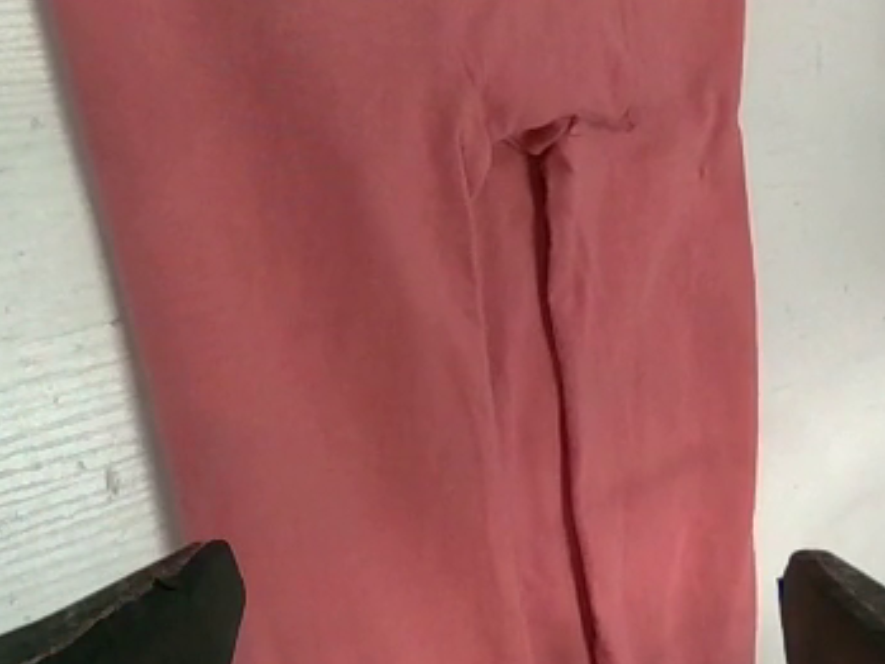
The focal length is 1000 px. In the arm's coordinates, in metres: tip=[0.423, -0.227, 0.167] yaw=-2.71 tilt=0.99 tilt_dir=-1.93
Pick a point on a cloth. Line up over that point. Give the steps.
Cloth: at (412, 92)
Going straight down, the gripper lands at: (95, 425)
Gap right in the image ~ 0.097 m
Gap up in the image ~ 0.084 m
Image right, in the arm's axes = (cos(yaw), sin(yaw)) = (cos(-2.71), sin(-2.71)) = (-0.908, -0.418)
Image up, in the arm's axes = (-sin(yaw), cos(yaw)) = (0.418, -0.908)
Move = gap right * image right + gap up * image up = 0.097 * (-0.908, -0.418) + 0.084 * (0.418, -0.908) = (-0.053, -0.117) m
Target = tip + move = (0.423, -0.227) + (-0.053, -0.117) = (0.370, -0.344) m
Length of the move = sqrt((-0.053)**2 + (-0.117)**2) = 0.128 m
Lined up before the move (within 0.02 m)? 0.128 >= 0.02, so no
